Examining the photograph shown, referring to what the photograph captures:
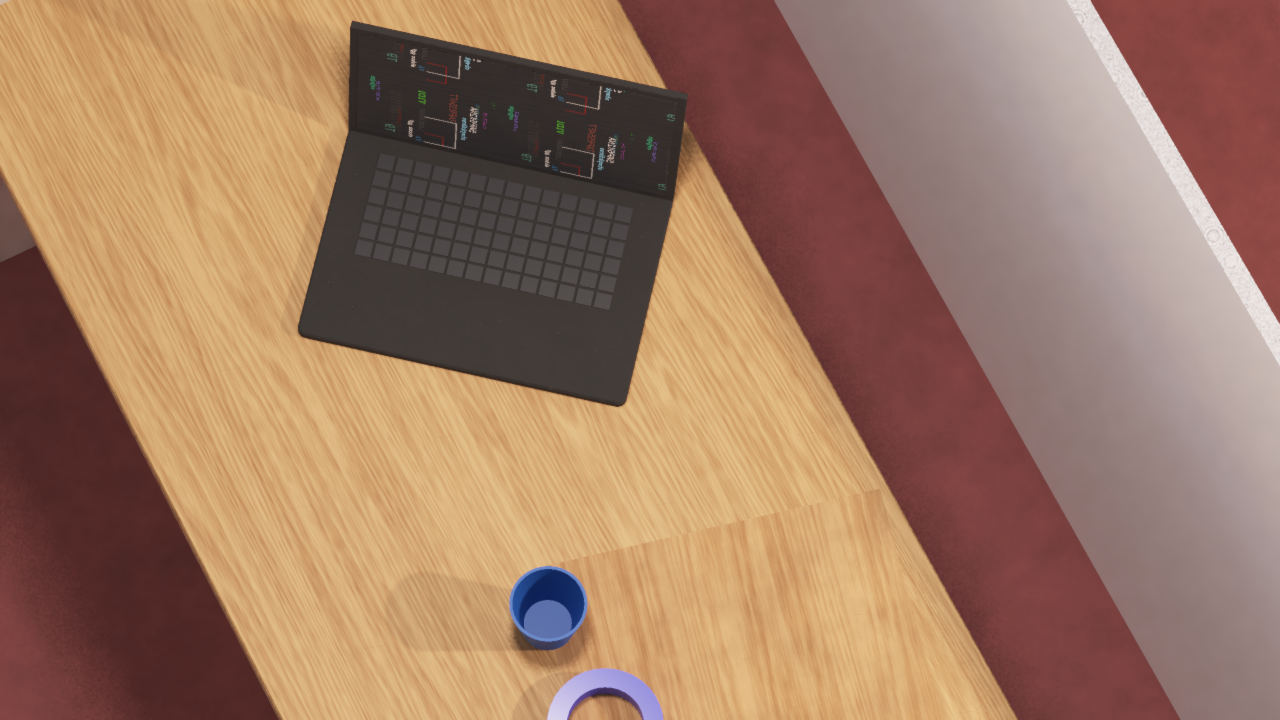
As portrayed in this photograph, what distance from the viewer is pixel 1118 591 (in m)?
5.802

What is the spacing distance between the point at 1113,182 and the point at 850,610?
0.496 m

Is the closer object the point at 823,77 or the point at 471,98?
the point at 471,98

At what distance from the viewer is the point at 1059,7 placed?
4.953 meters

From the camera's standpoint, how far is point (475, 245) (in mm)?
5196

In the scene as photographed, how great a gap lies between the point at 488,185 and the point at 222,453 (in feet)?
1.264

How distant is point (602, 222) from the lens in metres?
5.205

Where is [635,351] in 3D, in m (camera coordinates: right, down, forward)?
(-0.005, -0.009, 5.165)

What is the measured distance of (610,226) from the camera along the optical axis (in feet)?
17.078

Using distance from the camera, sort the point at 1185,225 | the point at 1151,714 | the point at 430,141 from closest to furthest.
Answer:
the point at 1185,225
the point at 430,141
the point at 1151,714

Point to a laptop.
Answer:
(495, 215)

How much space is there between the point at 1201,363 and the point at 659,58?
116.9cm

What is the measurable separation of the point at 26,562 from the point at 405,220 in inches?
33.84

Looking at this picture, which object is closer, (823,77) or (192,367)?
(192,367)

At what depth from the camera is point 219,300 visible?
5.183 metres

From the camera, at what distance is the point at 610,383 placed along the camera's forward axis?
16.909 ft

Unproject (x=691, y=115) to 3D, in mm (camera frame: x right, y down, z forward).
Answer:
(60, -285, 6015)

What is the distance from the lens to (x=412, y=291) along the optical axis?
5.179 metres
